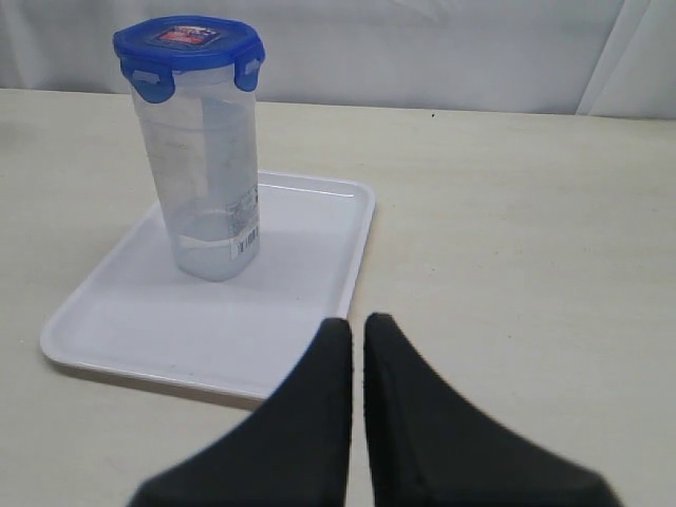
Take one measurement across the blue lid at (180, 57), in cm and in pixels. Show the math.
Real size ≈ 8.0 cm
Edges: (120, 65), (261, 47)
Apparent size = √((261 - 120)² + (65 - 47)²) = 142 px
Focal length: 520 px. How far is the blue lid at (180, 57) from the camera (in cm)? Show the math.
Depth = focal length × real size / apparent size = 520 × 8.0 / 142 = 29.3 cm
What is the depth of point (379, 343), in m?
0.099
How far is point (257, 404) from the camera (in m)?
0.317
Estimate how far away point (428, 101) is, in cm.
69.1
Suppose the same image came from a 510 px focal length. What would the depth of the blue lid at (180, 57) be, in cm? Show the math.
Depth = focal length × real size / apparent size = 510 × 8.0 / 142 = 28.7 cm
